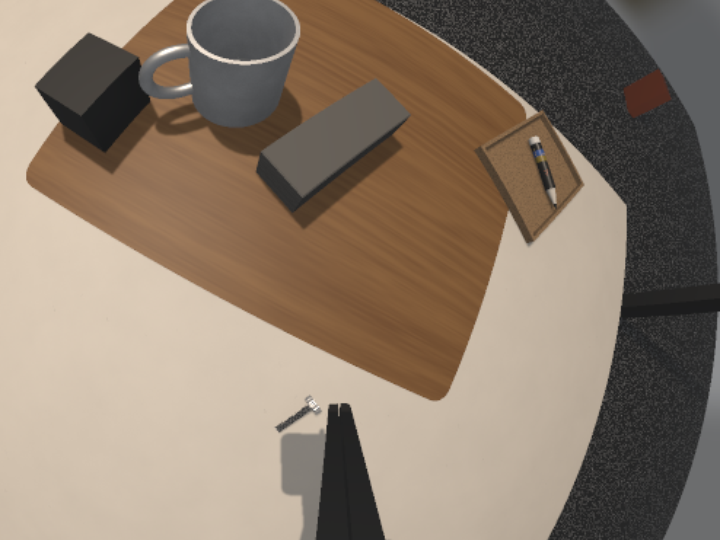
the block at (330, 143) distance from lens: 0.231m
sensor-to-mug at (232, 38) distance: 0.222m
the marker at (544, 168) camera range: 0.352m
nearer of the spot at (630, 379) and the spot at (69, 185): the spot at (69, 185)
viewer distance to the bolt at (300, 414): 0.227m
